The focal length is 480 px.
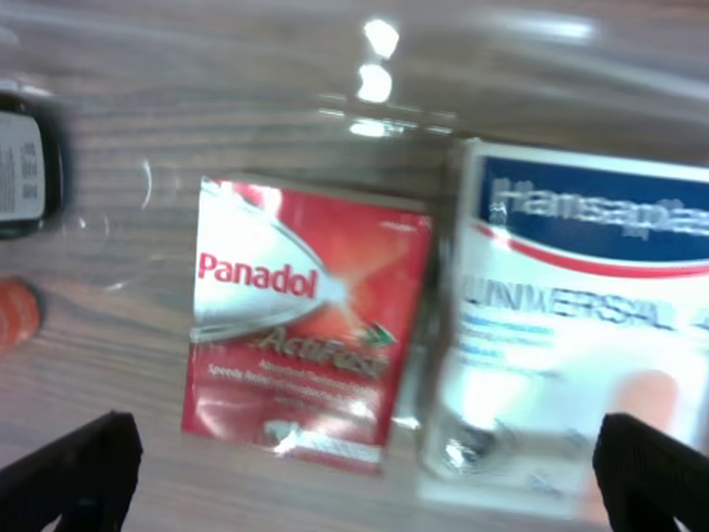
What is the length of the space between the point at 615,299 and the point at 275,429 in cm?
10.7

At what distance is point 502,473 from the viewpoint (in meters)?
0.133

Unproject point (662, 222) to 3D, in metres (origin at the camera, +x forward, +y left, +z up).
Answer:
(0.118, -0.077, 0.011)

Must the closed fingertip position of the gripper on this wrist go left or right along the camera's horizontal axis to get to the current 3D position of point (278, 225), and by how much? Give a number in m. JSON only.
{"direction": "left", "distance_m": 0.024}

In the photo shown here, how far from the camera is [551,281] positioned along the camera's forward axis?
12.0 centimetres

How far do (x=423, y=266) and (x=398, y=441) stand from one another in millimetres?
87

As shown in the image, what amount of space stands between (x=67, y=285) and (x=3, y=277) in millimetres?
29

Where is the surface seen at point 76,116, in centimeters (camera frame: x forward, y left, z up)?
(18.4, 10.7, 5.8)

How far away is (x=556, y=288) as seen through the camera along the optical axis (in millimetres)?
120

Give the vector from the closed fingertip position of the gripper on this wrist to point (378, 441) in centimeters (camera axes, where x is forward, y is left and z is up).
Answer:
(5.5, -0.7, -2.0)

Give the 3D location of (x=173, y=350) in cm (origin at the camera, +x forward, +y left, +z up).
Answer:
(19.7, 7.4, -3.5)

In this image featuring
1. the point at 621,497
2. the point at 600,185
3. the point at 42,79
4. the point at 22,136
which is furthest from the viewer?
the point at 42,79

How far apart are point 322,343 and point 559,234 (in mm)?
74

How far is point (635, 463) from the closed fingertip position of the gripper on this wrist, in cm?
4.9

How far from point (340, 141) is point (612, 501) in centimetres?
13.3

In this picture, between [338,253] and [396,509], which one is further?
[396,509]

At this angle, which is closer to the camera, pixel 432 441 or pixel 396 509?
pixel 432 441

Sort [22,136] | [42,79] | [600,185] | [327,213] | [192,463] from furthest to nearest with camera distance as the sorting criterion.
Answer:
[192,463]
[42,79]
[22,136]
[327,213]
[600,185]

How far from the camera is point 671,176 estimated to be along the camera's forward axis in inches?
4.62

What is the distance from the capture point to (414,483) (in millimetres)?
193

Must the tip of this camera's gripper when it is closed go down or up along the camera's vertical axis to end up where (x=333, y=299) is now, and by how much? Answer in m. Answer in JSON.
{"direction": "up", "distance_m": 0.025}

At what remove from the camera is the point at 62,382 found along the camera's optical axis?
8.15 inches

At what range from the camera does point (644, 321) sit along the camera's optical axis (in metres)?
0.121

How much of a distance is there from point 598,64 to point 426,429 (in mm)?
130

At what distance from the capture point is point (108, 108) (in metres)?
0.182

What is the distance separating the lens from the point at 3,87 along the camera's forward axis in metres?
0.186

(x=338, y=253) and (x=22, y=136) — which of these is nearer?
(x=338, y=253)
